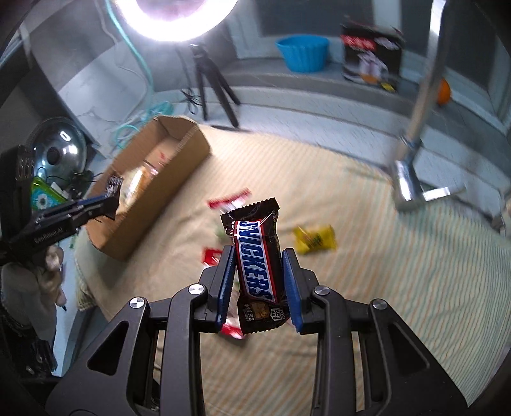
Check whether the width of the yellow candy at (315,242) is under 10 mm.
no
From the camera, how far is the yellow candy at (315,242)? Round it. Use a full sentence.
The yellow candy at (315,242) is at a depth of 22 cm.
